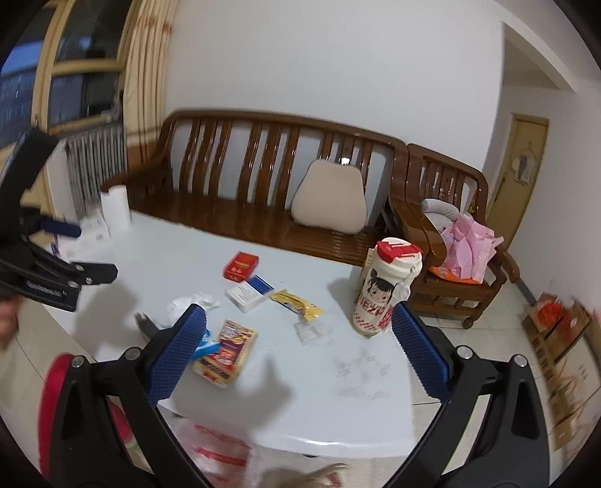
The distance from the surface at x=196, y=187 to the surface at x=143, y=338 is 1.31 m.
The distance between the lens and the surface at x=376, y=123 is 1.24 m.
The vector from the surface at x=338, y=113 to the surface at x=154, y=107 has a length of 1.24 m.
The vector from the surface at x=376, y=123 to the surface at x=149, y=163 has a length of 1.47 m.
Of the surface at x=181, y=388 and the surface at x=154, y=107, the one in front from the camera's view is the surface at x=181, y=388.
The distance between the lens and the surface at x=149, y=163 is 1.21 m.
